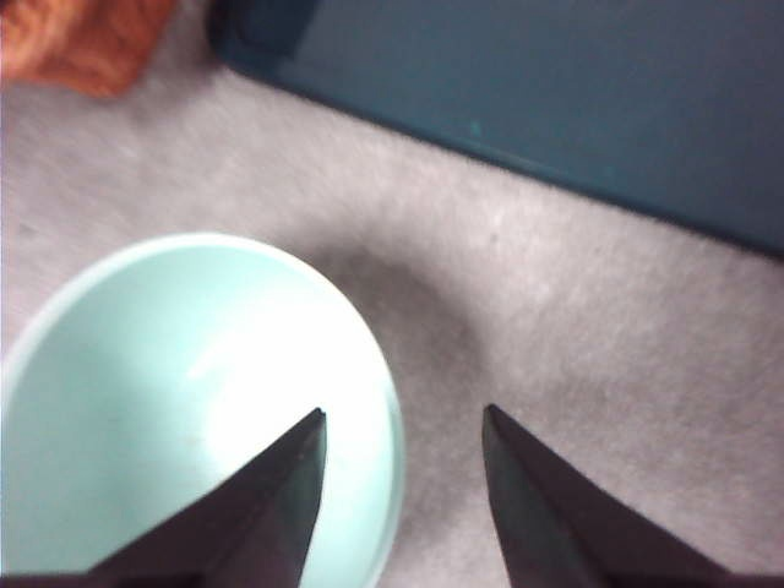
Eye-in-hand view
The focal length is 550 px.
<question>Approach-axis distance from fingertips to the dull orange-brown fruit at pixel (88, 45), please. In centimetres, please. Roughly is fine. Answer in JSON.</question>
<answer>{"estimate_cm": 12}</answer>
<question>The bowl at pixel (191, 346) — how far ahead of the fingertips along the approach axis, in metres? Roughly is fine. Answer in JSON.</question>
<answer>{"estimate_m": 0.08}</answer>
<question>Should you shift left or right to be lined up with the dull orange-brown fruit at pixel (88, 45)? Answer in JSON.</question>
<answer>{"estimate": "left"}</answer>
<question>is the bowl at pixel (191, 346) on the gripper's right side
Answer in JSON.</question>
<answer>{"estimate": false}</answer>
